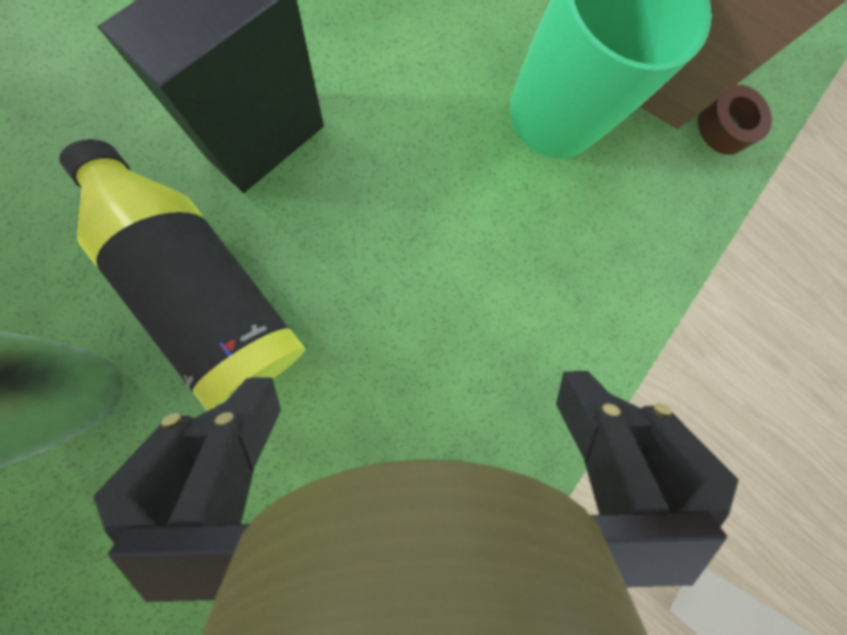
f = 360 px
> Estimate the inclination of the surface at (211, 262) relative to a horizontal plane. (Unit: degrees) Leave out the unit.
47
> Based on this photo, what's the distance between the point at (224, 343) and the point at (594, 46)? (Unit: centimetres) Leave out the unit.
26.2
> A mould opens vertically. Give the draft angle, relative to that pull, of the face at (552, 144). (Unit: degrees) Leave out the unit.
7
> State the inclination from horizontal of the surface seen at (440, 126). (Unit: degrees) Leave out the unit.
0
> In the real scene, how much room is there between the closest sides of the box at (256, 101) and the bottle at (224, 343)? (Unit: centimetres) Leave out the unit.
2.9
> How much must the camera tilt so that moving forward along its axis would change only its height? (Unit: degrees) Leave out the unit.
10
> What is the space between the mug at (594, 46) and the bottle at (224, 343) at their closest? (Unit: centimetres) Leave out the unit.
23.3
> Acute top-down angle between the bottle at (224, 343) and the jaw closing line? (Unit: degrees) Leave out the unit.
53
